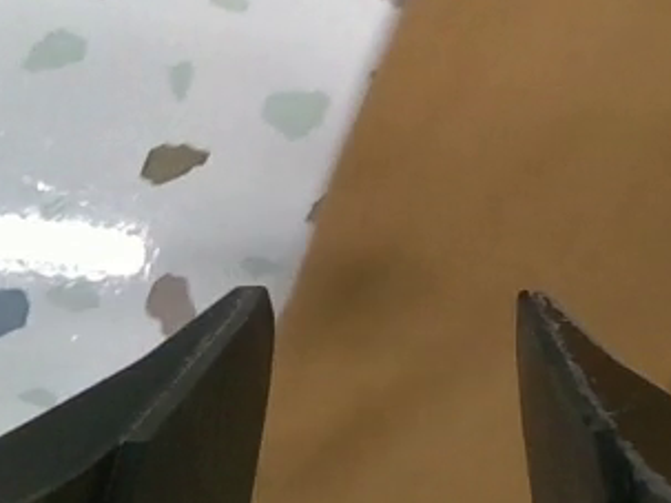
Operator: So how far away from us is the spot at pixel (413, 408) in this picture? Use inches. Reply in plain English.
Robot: Along the camera's viewing axis, the spot at pixel (413, 408) is 8.8 in out.
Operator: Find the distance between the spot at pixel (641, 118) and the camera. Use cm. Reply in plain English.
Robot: The range from the camera to the spot at pixel (641, 118) is 20.8 cm.
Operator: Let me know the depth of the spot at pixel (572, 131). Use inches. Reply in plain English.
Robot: Along the camera's viewing axis, the spot at pixel (572, 131) is 8.2 in out.
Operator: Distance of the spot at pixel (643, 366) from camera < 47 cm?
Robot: yes
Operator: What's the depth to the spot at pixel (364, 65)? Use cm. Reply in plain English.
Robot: The camera sees the spot at pixel (364, 65) at a depth of 20.3 cm.
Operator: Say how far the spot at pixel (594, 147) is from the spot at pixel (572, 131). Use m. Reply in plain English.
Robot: A string stretched from the spot at pixel (594, 147) to the spot at pixel (572, 131) would measure 0.007 m.
